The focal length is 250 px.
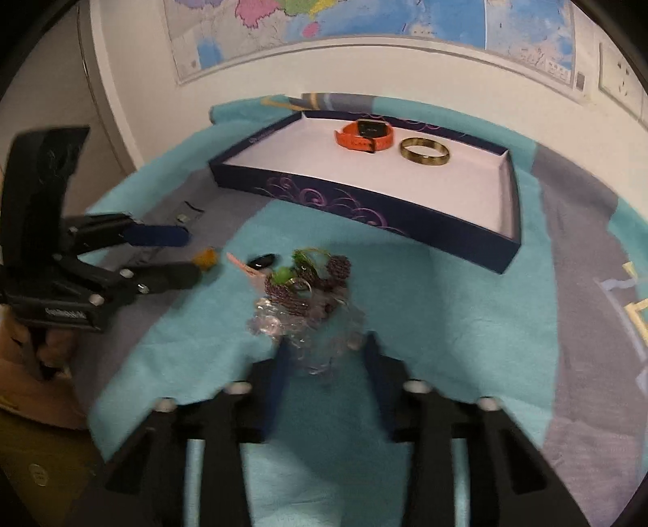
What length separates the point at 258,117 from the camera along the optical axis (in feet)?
1.412

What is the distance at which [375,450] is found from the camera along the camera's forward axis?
3.63 inches

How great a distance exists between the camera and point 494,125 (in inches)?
9.32

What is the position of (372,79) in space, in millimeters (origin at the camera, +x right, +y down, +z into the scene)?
(75, -317, 292)

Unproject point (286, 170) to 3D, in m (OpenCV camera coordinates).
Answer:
(-0.042, -0.118, 0.247)

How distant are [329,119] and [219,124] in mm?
335

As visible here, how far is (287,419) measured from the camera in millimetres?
106

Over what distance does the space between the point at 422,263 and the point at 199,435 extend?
0.504 feet

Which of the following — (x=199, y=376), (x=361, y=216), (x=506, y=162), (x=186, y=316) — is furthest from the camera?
(x=506, y=162)

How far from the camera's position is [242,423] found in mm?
63

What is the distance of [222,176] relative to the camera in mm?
233

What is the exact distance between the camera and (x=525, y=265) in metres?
0.144

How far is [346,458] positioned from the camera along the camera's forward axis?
9.1 cm

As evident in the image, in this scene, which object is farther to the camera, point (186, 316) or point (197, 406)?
point (186, 316)

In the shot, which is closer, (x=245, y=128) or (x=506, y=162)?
(x=506, y=162)

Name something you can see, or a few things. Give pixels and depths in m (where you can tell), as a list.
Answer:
- orange watch (365, 136)
- yellow pendant (205, 258): 0.168 m
- brown bangle (424, 151)
- dark blue box (365, 211): 0.173 m

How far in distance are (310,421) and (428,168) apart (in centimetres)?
25.0

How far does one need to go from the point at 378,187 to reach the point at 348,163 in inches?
2.23
